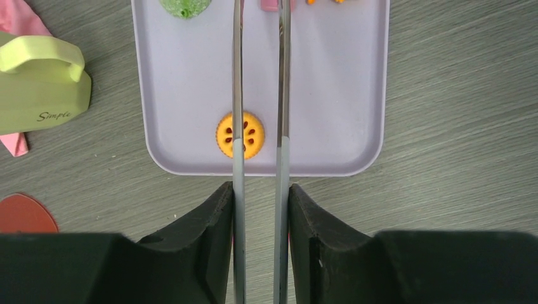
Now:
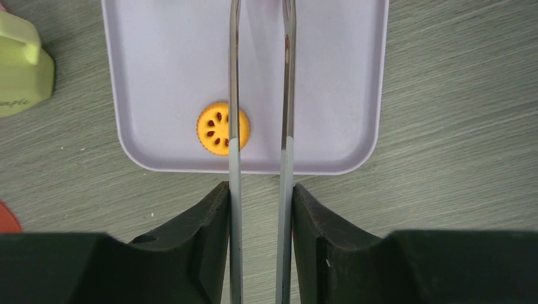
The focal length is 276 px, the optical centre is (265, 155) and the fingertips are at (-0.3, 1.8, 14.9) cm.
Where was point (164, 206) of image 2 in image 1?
[186, 207]
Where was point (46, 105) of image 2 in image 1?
[83, 117]
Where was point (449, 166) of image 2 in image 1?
[454, 167]
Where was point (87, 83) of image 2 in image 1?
[119, 97]
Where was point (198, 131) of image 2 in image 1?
[217, 137]
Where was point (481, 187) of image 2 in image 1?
[487, 187]
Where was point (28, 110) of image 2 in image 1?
[68, 122]
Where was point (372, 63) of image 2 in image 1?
[375, 72]
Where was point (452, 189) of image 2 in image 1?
[457, 189]
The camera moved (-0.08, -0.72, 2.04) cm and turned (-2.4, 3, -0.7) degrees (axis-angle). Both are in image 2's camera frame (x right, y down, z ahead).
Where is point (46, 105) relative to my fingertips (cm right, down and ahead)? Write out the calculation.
Same point in image 1: (83, 117)
Lens distortion: small
Corrected for the turn = (83, 117) rotated by (2.4, -3, 0.7) degrees = (61, 101)
Shift in x = 61 − 46 = 15 px
Pixels from centre = 61 − 265 = -204 px
Depth = (focal length × move right − pixels from centre × move ahead) ÷ shift = (276 × (-0.08) − (-204) × 2.04) ÷ 15 = (-22.08 − (-416.16)) ÷ 15 = 394.08 ÷ 15 = 26.3 cm
Right of the camera ≈ -21.2 cm
Down from the camera ≈ -4.8 cm
Offset = (right, down, depth) − fingertips = (-21.2, -4.8, 26.3) − (-0.3, 1.8, 14.9) = (-20.9, -6.6, 11.4) cm
Between the fingers? no
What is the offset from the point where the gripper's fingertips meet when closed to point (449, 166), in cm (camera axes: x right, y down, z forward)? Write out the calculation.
Same point in image 1: (454, 167)
Lens distortion: small
Corrected for the turn = (454, 167) rotated by (2.4, -3, 0.7) degrees = (433, 157)
Shift in x = 433 − 449 = -16 px
Pixels from centre = 433 − 265 = 168 px
Depth = (focal length × move right − pixels from centre × move ahead) ÷ shift = (276 × (-0.08) − 168 × 2.04) ÷ (-16) = (-22.08 − 342.72) ÷ (-16) = -364.8 ÷ (-16) = 22.8 cm
Right of the camera ≈ 15.4 cm
Down from the camera ≈ 1.0 cm
Offset = (right, down, depth) − fingertips = (15.4, 1.0, 22.8) − (-0.3, 1.8, 14.9) = (15.7, -0.8, 7.9) cm
Between the fingers? no
